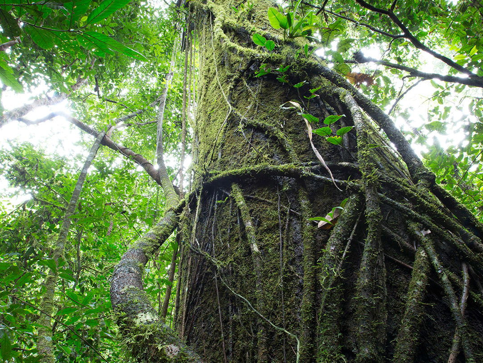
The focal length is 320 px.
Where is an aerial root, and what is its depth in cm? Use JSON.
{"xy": [334, 280], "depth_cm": 147.0}
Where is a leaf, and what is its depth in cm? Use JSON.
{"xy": [318, 152], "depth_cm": 201.2}
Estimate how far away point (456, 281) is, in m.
1.45
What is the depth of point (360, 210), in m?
1.69
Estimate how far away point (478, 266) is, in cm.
151.7
